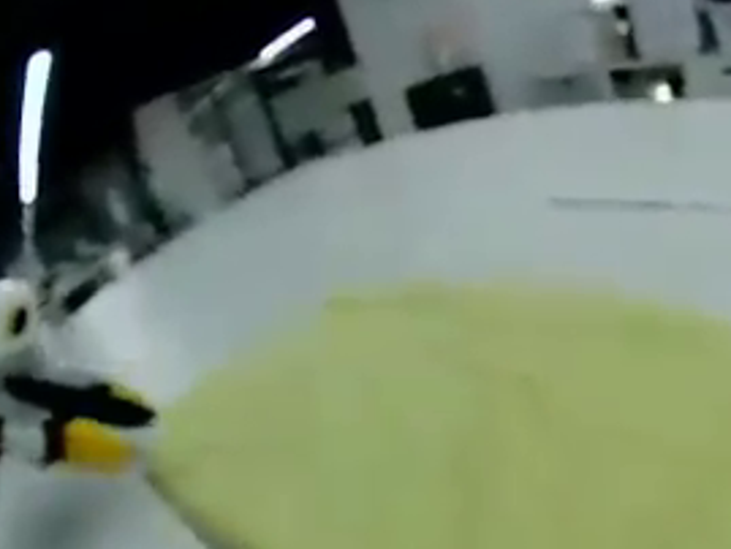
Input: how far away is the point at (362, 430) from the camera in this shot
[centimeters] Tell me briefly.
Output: 27 cm or so.
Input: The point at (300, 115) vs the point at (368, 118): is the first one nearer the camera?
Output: Nope
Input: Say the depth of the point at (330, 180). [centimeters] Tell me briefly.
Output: The depth is 128 cm.
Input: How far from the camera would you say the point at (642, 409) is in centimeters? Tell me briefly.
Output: 19 cm, roughly.
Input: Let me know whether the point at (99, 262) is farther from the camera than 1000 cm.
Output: Nope
